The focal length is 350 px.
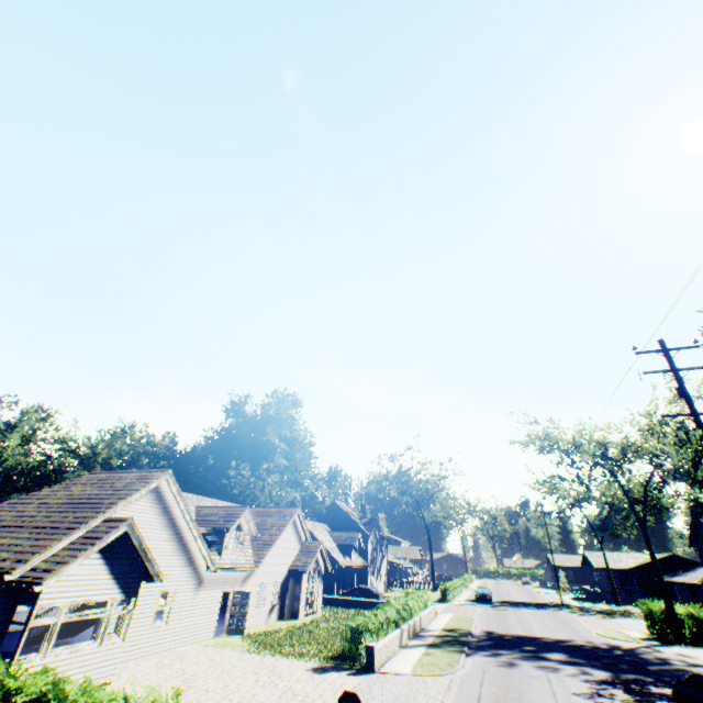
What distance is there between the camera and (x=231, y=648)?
1803cm

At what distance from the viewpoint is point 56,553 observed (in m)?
12.9

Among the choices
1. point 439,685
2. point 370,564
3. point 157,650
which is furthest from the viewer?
point 370,564

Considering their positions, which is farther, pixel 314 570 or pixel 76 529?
pixel 314 570

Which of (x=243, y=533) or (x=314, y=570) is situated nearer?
(x=243, y=533)

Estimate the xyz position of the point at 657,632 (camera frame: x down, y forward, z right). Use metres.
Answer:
(20.47, 25.64, 22.32)

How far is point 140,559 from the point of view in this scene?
1530 centimetres

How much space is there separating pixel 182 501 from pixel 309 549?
50.2 ft

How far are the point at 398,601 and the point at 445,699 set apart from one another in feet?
38.1

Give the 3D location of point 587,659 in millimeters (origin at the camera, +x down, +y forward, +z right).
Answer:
(16819, 19188, 12862)

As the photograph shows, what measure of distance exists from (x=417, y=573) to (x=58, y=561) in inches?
3088

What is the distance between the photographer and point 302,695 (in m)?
12.5

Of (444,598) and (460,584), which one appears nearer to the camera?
(444,598)

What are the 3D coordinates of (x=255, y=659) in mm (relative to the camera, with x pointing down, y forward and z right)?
(14381, 16406, -4486)

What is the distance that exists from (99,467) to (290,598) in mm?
52719

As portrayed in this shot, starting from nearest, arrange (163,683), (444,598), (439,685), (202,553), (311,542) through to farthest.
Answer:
(163,683) → (439,685) → (202,553) → (311,542) → (444,598)

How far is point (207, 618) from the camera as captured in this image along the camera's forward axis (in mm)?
19797

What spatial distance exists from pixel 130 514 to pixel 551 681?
2023 cm

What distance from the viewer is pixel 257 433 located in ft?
242

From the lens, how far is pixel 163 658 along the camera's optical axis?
52.2ft

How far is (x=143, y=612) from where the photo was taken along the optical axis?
53.5 feet

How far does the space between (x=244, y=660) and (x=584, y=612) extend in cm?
4010

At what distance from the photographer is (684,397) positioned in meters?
12.5
